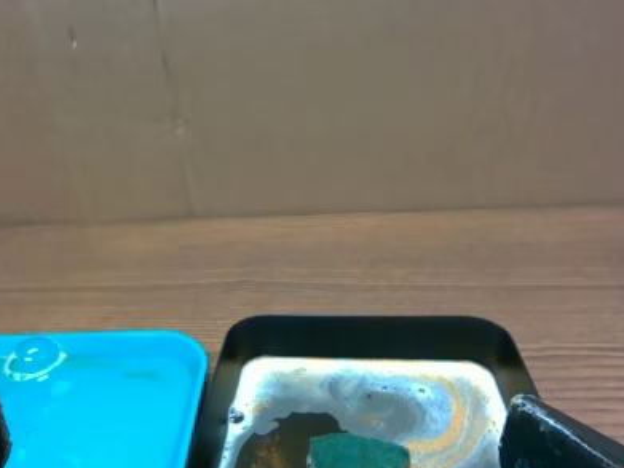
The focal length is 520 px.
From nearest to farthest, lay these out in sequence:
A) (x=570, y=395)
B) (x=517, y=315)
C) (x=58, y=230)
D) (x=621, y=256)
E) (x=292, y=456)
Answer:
(x=292, y=456), (x=570, y=395), (x=517, y=315), (x=621, y=256), (x=58, y=230)

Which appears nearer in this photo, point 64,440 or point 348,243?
point 64,440

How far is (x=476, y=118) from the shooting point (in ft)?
1.906

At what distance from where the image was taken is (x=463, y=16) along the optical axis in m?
0.532

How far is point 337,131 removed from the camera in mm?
589

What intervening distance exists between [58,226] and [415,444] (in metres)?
0.535

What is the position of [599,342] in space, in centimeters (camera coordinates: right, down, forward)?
(20.8, 7.9, 40.4)

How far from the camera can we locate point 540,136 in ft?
1.933

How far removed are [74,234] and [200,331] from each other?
0.295m

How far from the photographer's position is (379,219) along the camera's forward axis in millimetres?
620

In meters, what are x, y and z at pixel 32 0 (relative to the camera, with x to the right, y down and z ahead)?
(-0.300, -0.251, 0.522)

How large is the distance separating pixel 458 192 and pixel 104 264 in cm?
41.0

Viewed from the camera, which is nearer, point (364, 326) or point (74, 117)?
point (364, 326)

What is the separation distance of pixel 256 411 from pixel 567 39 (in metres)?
0.470

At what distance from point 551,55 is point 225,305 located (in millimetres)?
410

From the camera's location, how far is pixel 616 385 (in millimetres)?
362

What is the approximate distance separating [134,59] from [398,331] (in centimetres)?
40.6

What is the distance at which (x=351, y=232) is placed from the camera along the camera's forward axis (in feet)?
1.942

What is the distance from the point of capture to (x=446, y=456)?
0.995 feet

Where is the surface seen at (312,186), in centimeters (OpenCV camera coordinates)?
(-0.2, -5.7, 62.0)

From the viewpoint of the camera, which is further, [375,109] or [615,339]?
[375,109]

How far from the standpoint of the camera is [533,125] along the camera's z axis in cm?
58.4

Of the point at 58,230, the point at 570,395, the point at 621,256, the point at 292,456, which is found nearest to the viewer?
the point at 292,456
